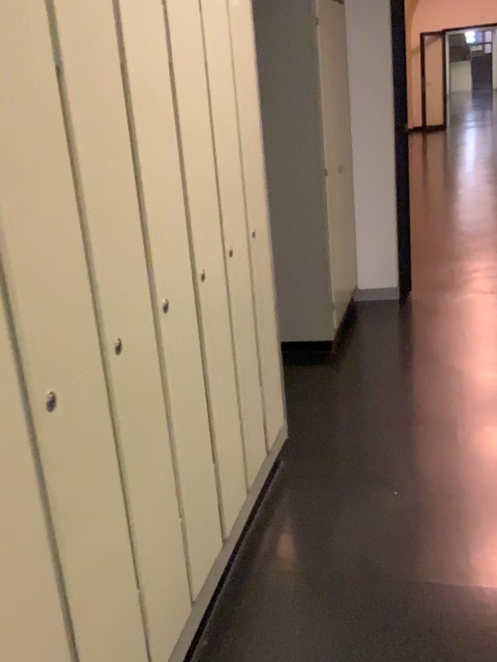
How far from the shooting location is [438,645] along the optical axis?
2.17 meters

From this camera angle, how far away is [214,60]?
2.49m

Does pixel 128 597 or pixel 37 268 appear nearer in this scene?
pixel 37 268

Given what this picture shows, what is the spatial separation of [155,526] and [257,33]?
289 centimetres

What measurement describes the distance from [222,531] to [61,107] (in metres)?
1.41

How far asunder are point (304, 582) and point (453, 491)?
76 cm

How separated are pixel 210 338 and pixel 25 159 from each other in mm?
1084

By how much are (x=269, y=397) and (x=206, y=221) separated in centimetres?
93

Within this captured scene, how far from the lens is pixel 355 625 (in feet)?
7.49

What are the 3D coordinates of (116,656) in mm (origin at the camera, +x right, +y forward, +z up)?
(-265, 1644, -654)

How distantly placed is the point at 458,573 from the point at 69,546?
1.43 meters

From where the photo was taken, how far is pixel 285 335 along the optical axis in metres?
4.71

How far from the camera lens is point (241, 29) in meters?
2.79

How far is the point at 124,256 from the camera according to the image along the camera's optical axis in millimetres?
1756

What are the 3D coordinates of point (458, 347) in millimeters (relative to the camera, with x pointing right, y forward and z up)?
(1126, 4571, -88)

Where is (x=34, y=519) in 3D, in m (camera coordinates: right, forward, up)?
(-0.35, 1.33, -0.31)

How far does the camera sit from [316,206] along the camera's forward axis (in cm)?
463

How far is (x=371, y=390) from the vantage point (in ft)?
13.3

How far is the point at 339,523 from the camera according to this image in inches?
112
